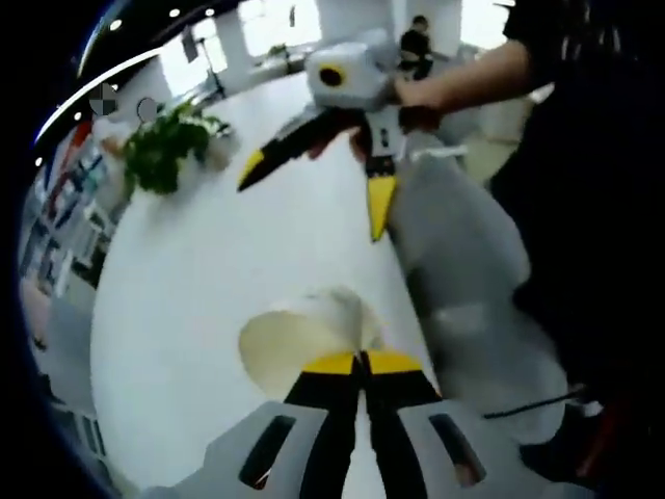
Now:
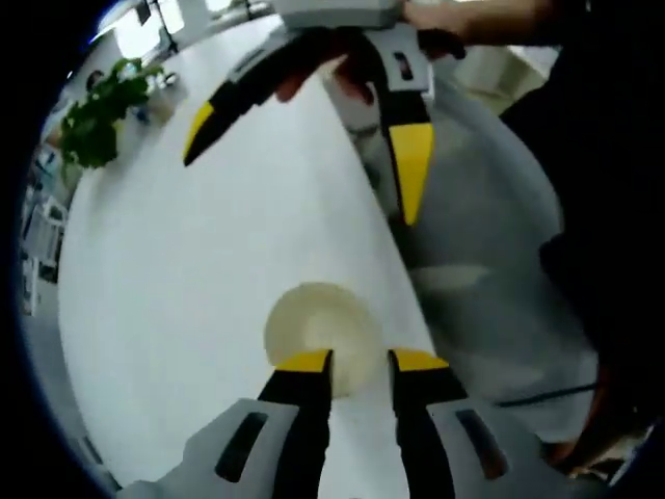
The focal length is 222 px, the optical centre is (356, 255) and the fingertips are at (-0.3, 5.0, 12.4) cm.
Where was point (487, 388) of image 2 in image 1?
[478, 403]
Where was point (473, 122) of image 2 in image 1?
[456, 183]
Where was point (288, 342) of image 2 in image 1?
[312, 350]
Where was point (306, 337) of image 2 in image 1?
[328, 345]
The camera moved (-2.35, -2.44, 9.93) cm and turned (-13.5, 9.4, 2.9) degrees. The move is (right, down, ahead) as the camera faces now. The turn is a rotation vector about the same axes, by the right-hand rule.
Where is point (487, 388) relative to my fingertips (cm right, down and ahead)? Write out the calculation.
Same point in image 1: (478, 403)
Lens distortion: noticeable, but triangulation still works here
With the camera's turn undone = (478, 403) rotated by (13.5, -9.4, -2.9) degrees = (429, 325)
Parallax in y = 325 − 388 = -63 px
Pixels from centre = 325 − 255 = 70 px
Depth = (focal length × move down − pixels from centre × move ahead) ÷ parallax = (222 × (-2.44) − 70 × 9.93) ÷ (-63) = (-541.68 − 695.1) ÷ (-63) = -1236.78 ÷ (-63) = 19.6 cm
Right of the camera ≈ 15.8 cm
Down from the camera ≈ 15.9 cm
From the fingertips = (right, down, depth) − fingertips = (15.8, 15.9, 19.6) − (-0.3, 5.0, 12.4) = (16.1, 10.9, 7.2) cm
Between the fingers? no
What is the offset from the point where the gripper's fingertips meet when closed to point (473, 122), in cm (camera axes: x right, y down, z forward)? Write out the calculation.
Same point in image 1: (456, 183)
Lens distortion: too large to triangulate
Depth ≈ 17.4 cm
Right of the camera ≈ 12.0 cm
Down from the camera ≈ -13.8 cm
From the fingertips = (right, down, depth) − fingertips = (12.0, -13.8, 17.4) − (-0.3, 5.0, 12.4) = (12.3, -18.8, 5.0) cm
Between the fingers? no
